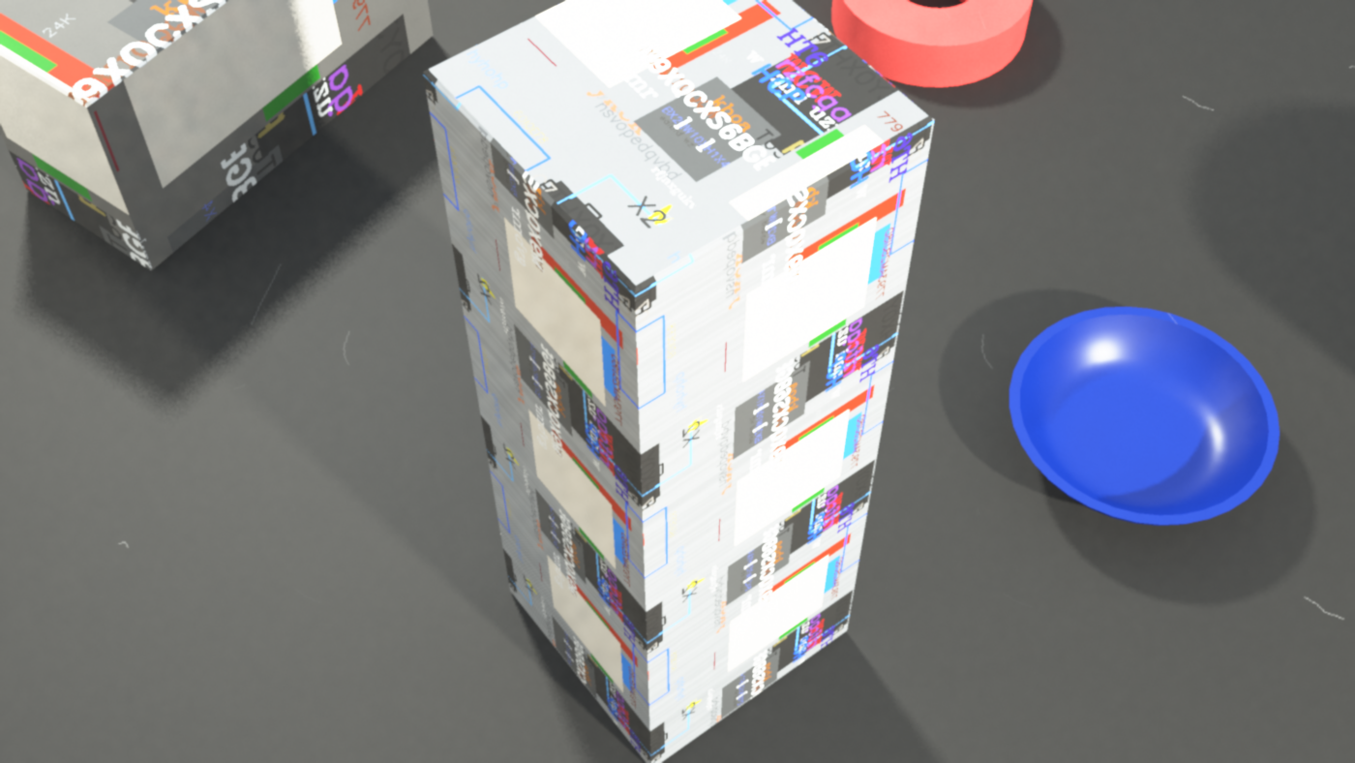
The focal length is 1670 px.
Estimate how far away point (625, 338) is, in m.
0.289
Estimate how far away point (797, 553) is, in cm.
39.6
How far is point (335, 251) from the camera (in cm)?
53.8
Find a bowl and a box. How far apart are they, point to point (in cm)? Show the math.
Bowl: at (1144, 415), depth: about 49.4 cm
Box: at (679, 331), depth: about 29.2 cm
Offset in the image plane: about 13.9 cm
Depth offset = 49.4 - 29.2 = 20.2 cm
Straight-line distance = sqrt(offset in the image plane^2 + depth offset^2) = sqrt(13.9^2 + 20.2^2) = 24.5 cm
